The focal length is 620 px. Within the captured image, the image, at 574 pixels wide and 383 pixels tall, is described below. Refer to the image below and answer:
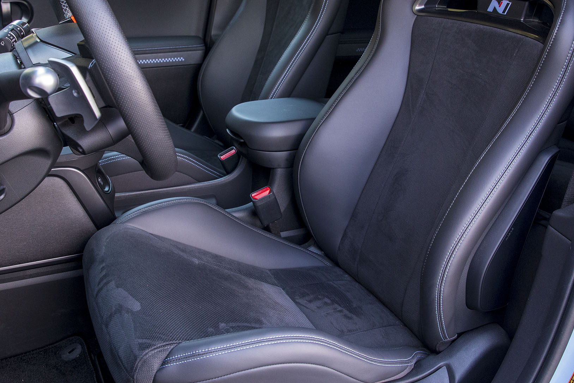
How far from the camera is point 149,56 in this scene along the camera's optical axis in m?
2.47

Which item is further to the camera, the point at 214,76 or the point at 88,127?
the point at 214,76

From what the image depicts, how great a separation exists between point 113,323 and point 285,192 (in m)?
0.69

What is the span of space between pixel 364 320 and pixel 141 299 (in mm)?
457

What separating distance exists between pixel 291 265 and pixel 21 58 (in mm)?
728

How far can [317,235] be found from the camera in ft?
5.13

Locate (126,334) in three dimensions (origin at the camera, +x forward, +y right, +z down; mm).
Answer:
(1088, -273, 242)

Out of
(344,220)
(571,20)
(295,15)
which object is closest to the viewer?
(571,20)

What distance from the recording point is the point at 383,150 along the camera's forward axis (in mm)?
1424

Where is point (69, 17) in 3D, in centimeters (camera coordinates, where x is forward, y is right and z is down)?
(124, -43, -35)

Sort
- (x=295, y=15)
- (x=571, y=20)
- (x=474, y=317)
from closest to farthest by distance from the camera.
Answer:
1. (x=571, y=20)
2. (x=474, y=317)
3. (x=295, y=15)

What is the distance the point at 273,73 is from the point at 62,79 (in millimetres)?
1048

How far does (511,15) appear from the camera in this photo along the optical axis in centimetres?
116

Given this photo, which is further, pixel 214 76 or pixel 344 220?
pixel 214 76

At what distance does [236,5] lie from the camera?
256 centimetres

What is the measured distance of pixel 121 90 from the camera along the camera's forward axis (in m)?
0.98

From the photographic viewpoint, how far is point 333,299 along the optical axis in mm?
1355

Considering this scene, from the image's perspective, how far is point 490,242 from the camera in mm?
1107

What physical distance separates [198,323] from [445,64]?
0.72 metres

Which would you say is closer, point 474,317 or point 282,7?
point 474,317

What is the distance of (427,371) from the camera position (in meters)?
1.18

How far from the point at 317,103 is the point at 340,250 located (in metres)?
0.54

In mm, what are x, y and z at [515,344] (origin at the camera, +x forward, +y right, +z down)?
(1097, 402, 268)
